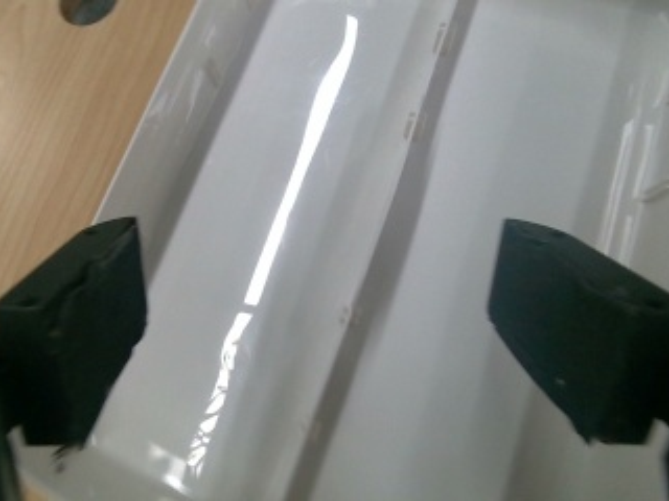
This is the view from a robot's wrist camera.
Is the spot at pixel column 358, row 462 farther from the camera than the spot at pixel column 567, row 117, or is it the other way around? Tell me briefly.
Probably the spot at pixel column 567, row 117.

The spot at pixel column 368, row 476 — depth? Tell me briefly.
About 24.4 centimetres.

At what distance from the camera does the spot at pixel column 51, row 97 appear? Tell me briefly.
Somewhere near 31.5 centimetres.

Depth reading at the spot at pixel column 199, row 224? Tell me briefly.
It's about 26.9 centimetres away.

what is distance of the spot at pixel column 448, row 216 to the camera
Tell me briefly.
Estimated at 27.3 centimetres.

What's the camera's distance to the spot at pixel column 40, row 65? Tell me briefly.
Roughly 32.3 centimetres from the viewpoint.

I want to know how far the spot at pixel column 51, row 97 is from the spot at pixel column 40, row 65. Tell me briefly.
I get 3.2 centimetres.

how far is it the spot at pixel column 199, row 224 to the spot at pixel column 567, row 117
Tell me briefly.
It comes to 23.2 centimetres.

